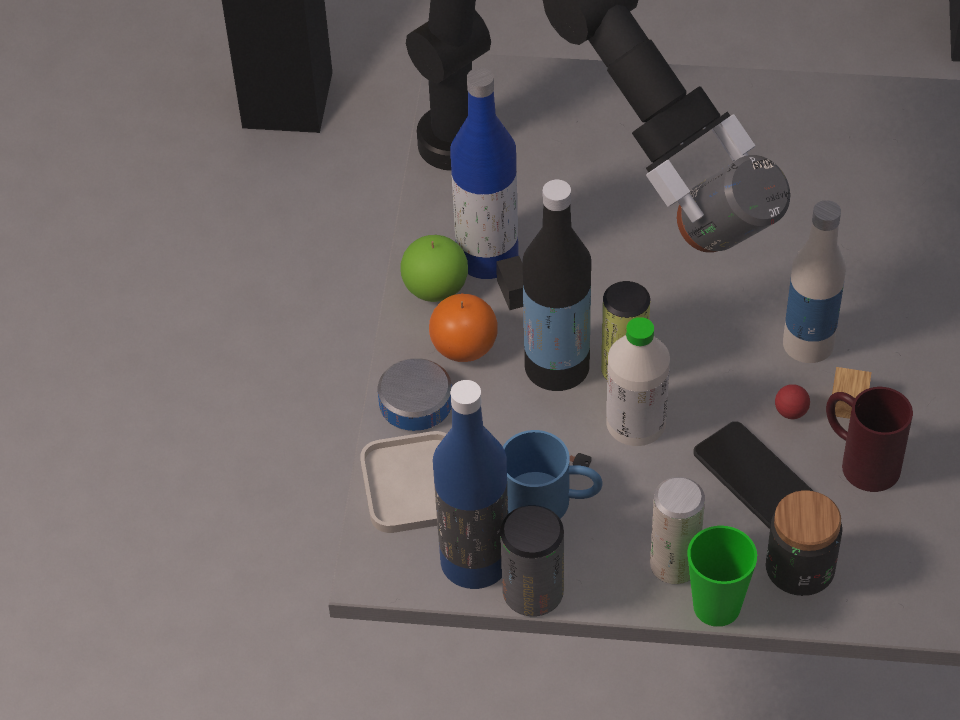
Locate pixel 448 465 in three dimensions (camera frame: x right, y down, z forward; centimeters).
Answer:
(-3.2, 10.7, 223.3)

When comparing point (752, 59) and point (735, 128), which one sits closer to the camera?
point (735, 128)

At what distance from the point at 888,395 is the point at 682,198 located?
0.319m

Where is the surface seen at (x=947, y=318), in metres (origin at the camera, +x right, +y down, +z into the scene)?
(0.552, -0.049, 2.598)

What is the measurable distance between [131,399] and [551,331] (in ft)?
4.153

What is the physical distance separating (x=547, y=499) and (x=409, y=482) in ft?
0.565

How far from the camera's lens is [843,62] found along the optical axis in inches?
156.74

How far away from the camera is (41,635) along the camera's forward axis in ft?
10.755

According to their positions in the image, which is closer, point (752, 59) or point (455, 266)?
point (455, 266)

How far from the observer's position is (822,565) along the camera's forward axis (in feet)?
7.607

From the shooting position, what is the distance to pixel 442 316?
253.4 centimetres

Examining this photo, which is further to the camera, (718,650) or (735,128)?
(718,650)

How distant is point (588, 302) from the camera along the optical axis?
2.458 metres

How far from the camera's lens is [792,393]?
2.486 m

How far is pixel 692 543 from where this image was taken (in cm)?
229.1

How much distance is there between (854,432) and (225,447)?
136.2 centimetres

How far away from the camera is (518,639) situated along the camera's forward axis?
3.250 meters
